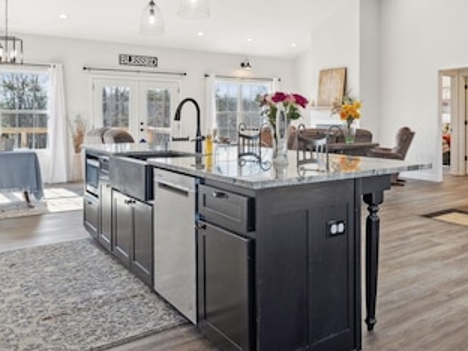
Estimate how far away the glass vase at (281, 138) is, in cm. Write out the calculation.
Opposite edges: (280, 108), (280, 169)
Real span ~ 34.3 cm
Span in pixels = 169 - 108 = 61 px
Focal length ~ 470 px
Distance from the camera = focal length * real span / span in pixels = 470 * 34.3 / 61 = 264.3 cm
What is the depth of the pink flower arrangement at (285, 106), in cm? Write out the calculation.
Opposite edges: (260, 111), (309, 103)
Real span ~ 28.4 cm
Span in pixels = sqrt((309 - 260)**2 + (111 - 103)**2) = 50 px
Distance from the camera = focal length * real span / span in pixels = 470 * 28.4 / 50 = 267.0 cm
